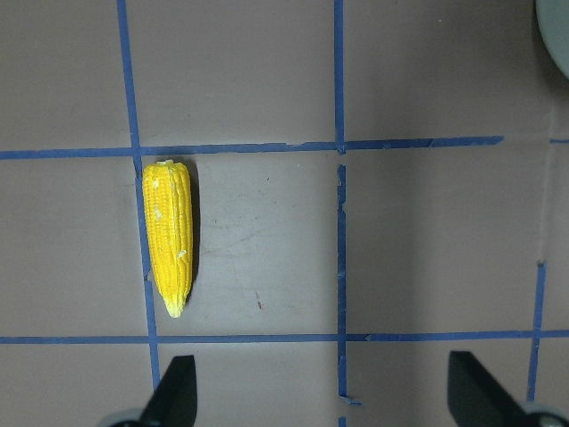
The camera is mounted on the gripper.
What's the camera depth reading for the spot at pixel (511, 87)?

45.9 cm

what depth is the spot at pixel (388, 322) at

51.5 cm

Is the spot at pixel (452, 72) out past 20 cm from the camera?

Yes

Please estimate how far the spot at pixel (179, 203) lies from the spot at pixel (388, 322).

29.1 cm

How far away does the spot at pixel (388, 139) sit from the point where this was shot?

47.4 cm

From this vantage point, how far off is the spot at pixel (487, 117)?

46.6 cm

